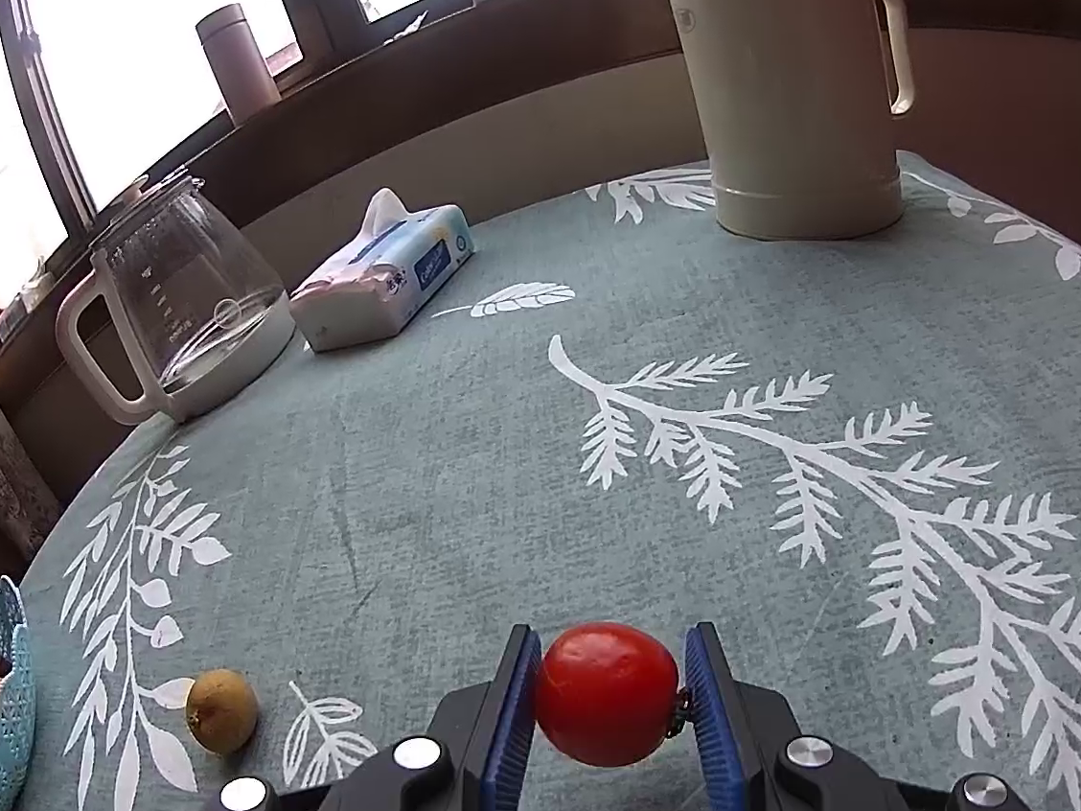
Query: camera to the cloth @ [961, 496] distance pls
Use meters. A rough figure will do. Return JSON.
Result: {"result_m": 0.15}
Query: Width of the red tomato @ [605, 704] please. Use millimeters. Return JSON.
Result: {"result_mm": 26}
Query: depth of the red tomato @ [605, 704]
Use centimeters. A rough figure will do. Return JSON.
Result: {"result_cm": 10}
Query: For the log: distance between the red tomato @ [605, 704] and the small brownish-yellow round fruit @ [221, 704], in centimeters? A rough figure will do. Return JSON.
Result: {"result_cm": 14}
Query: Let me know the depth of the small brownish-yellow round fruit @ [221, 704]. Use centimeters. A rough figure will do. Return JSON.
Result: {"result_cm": 15}
